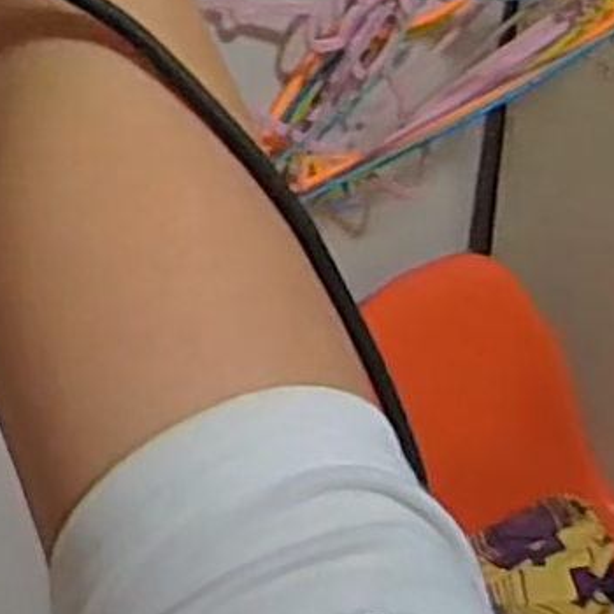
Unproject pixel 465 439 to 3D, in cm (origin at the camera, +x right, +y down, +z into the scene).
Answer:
(19.6, 16.3, 143.0)

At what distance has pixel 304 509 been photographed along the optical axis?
0.225m

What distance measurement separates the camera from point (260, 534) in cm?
22.0

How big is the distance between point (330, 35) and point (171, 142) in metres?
0.685

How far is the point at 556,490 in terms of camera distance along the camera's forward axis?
1.378 meters

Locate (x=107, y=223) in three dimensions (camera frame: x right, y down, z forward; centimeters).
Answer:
(-4.2, -1.8, 23.9)

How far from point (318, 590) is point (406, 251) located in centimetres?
119.8

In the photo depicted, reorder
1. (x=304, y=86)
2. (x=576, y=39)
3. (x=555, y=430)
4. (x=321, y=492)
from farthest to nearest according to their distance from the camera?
(x=555, y=430) > (x=576, y=39) > (x=304, y=86) > (x=321, y=492)

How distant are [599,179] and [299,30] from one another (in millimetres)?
528

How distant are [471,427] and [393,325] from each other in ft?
0.507

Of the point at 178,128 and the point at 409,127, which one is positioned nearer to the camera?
the point at 178,128

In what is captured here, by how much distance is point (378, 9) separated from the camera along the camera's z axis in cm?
90.6

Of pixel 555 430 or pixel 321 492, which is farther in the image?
pixel 555 430

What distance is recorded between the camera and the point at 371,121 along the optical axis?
1.035 meters

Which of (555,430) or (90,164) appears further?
(555,430)

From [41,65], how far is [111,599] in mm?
113

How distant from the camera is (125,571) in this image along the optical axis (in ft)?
0.733

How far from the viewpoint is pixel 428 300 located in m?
1.374

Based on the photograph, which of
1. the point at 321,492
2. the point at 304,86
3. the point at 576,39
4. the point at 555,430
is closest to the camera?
the point at 321,492

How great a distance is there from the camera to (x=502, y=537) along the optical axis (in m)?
1.331

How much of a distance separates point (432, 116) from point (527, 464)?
22.91 inches

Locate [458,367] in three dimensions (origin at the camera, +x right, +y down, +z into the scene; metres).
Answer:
(0.182, 0.073, 1.391)

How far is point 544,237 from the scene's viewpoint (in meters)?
1.405
